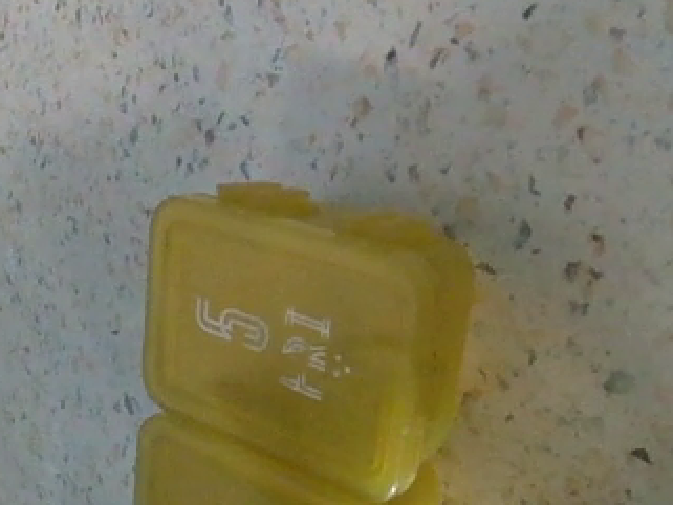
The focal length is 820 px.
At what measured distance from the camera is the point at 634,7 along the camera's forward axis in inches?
3.31

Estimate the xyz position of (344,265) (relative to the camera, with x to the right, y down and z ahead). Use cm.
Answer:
(0.1, 0.1, 8.8)

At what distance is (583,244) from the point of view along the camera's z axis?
0.299 feet

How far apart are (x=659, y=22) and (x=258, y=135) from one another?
72mm

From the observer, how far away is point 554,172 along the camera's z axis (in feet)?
0.306

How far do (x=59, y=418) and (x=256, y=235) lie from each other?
0.458ft

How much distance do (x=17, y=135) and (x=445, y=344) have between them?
16.7 centimetres

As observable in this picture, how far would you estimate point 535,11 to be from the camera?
94mm

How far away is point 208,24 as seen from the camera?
147 mm

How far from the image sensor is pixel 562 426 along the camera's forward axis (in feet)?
0.312

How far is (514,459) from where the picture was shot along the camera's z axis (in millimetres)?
101

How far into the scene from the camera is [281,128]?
0.132 meters

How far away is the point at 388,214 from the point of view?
9.6 cm

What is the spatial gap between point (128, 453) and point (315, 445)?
0.344 feet

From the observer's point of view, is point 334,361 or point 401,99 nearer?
point 334,361

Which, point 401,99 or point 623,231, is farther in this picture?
point 401,99

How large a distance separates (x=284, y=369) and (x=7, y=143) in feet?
0.529

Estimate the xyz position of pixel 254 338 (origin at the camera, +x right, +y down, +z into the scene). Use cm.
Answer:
(-0.9, 1.0, 9.7)

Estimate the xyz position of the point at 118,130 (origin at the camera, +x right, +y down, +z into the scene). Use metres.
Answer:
(-0.046, -0.026, 0.176)
